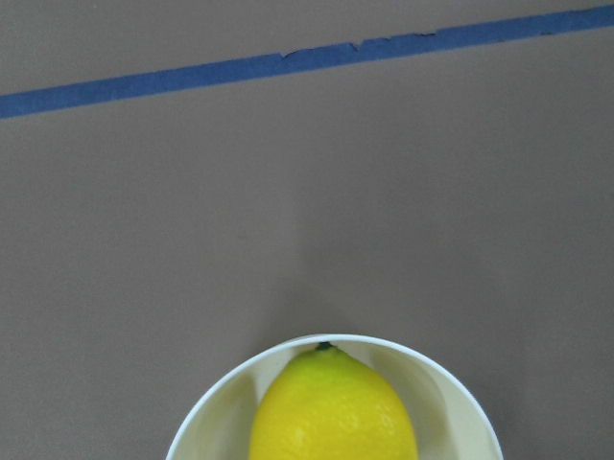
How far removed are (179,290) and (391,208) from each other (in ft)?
0.330

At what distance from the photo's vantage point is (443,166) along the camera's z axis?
20.0 cm

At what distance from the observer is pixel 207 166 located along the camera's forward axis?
195 millimetres

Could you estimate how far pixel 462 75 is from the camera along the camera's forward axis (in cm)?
20.0

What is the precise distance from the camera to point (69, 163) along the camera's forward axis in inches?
7.57

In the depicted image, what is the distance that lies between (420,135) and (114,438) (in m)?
0.191

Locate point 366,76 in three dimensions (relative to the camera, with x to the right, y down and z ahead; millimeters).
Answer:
(27, -69, 198)

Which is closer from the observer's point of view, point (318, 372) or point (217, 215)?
point (318, 372)

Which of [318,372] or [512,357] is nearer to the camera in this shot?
[318,372]

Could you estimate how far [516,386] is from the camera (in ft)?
0.663

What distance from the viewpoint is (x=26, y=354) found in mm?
193

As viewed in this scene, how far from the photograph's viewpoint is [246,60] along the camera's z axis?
195mm

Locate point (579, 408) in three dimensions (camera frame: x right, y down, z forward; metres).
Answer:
(0.125, 0.081, 0.203)

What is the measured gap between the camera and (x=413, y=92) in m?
0.199

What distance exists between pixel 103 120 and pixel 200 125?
4.2 centimetres

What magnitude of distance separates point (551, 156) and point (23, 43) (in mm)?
238

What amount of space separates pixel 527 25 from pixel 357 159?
9.9 cm

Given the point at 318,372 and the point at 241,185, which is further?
the point at 241,185

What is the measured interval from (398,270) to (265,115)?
91 millimetres

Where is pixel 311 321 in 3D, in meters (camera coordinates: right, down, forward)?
(0.002, 0.040, 0.198)

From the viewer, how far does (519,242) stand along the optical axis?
7.95 inches
